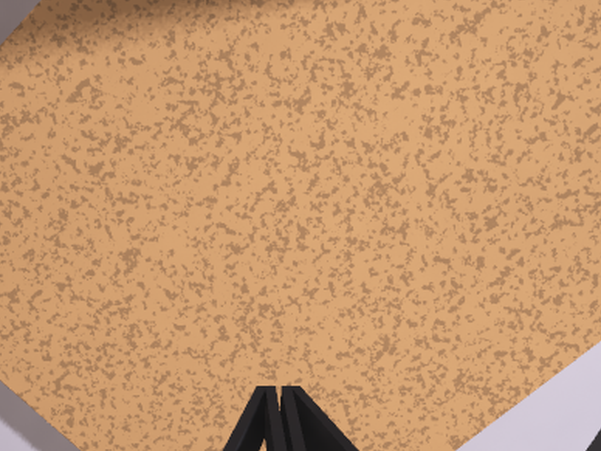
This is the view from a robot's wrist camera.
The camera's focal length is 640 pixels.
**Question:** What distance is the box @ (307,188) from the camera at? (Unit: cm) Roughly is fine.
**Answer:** 21cm.

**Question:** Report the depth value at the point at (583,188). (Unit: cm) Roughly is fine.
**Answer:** 22cm.

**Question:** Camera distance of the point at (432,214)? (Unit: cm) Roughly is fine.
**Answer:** 22cm.

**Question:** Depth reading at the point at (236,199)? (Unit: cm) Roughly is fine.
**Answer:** 21cm.

